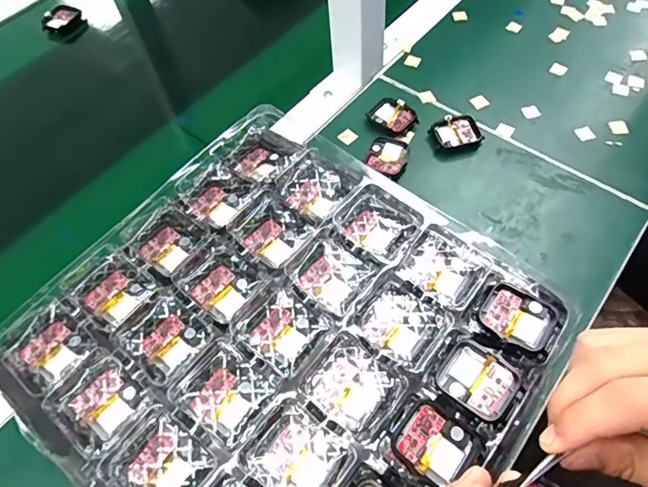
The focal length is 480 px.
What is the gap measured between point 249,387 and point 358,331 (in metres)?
0.074

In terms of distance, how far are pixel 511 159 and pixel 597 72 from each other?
0.161m

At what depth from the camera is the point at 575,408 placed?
0.210 meters

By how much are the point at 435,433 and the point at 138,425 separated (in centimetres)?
16.9

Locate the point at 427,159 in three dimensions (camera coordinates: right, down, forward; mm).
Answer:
(99, -80, 449)

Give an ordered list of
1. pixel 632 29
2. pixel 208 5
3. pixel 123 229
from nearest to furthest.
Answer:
pixel 123 229
pixel 632 29
pixel 208 5

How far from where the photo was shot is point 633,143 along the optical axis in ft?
1.480

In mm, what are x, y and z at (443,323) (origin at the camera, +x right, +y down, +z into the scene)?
(77, 51, 301)

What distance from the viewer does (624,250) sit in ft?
1.281

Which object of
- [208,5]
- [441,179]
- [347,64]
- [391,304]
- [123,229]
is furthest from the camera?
[208,5]

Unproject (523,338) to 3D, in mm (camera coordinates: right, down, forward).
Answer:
(122, 58, 287)

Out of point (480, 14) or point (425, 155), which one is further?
point (480, 14)

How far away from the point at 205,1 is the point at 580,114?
1152mm

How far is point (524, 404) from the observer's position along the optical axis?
0.881 feet

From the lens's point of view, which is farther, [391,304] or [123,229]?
[123,229]

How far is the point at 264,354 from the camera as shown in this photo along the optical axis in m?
0.294

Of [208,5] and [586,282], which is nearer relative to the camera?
[586,282]

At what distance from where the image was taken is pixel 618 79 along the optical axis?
491mm

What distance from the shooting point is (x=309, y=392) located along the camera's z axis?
283 mm

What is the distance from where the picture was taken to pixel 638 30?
53.6 cm

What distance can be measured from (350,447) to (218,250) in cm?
15.6

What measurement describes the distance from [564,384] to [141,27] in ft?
2.581

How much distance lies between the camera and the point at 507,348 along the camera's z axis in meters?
0.282
